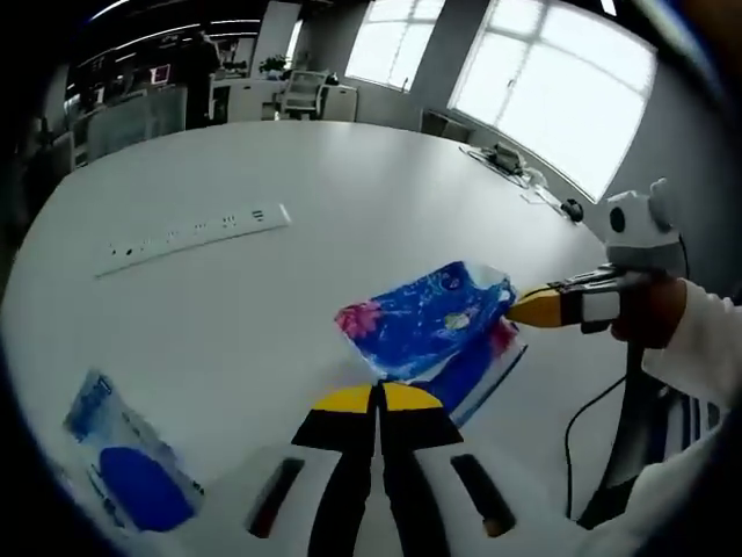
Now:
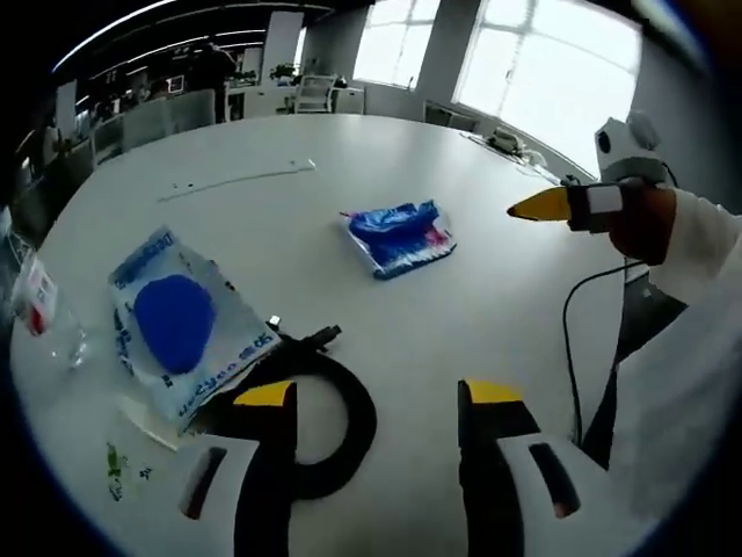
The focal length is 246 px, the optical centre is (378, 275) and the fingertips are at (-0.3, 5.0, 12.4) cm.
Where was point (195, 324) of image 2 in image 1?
[174, 521]
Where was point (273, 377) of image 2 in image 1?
out of view
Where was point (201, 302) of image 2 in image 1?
[173, 495]
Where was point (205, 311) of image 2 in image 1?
[182, 507]
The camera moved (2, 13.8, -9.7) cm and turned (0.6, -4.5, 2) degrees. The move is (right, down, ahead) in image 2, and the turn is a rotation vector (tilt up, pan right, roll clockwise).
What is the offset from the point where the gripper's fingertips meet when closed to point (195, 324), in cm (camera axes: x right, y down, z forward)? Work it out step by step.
Match in image 1: (174, 521)
Lens distortion: too large to triangulate
Estimated depth ≈ 15.8 cm
Right of the camera ≈ -15.1 cm
Down from the camera ≈ 4.0 cm
From the fingertips = (right, down, depth) - fingertips = (-15.1, 4.0, 15.8) - (-0.3, 5.0, 12.4) = (-14.8, -1.0, 3.4) cm
Between the fingers? no
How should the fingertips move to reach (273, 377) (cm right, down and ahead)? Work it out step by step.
Match in image 1: out of view, so can't triangulate
Estimated depth ≈ 15.2 cm
Right of the camera ≈ -7.5 cm
Down from the camera ≈ 7.2 cm
From the fingertips = (right, down, depth) - fingertips = (-7.5, 7.2, 15.2) - (-0.3, 5.0, 12.4) = (-7.2, 2.2, 2.8) cm
Between the fingers? no
